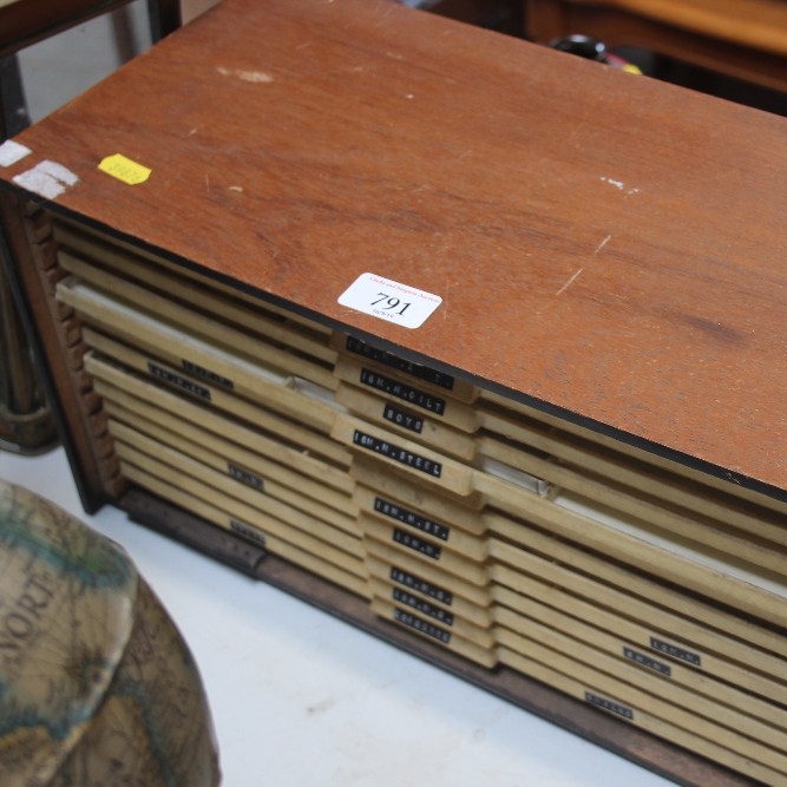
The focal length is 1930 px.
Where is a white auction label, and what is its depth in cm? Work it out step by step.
Pixel: (389, 301)
Endpoints: (342, 293), (434, 310)
Apparent size = sqrt((434 - 342)^2 + (310 - 293)^2) = 94 px
True size ≈ 3.8 cm
Depth = focal length * true size / apparent size = 1930 * 3.8 / 94 = 78.0 cm
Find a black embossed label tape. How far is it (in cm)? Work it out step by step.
Pixel: (400, 364)
Endpoints: (346, 342), (453, 384)
Apparent size = sqrt((453 - 346)^2 + (384 - 342)^2) = 115 px
True size ≈ 4.8 cm
Depth = focal length * true size / apparent size = 1930 * 4.8 / 115 = 80.6 cm
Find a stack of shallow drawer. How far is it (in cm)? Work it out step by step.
Pixel: (215, 402)
Endpoints: (59, 222), (364, 594)
Apparent size = sqrt((364 - 59)^2 + (594 - 222)^2) = 481 px
True size ≈ 22.2 cm
Depth = focal length * true size / apparent size = 1930 * 22.2 / 481 = 89.1 cm
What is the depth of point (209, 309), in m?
0.854
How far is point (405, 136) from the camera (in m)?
0.852
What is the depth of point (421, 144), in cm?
84.7
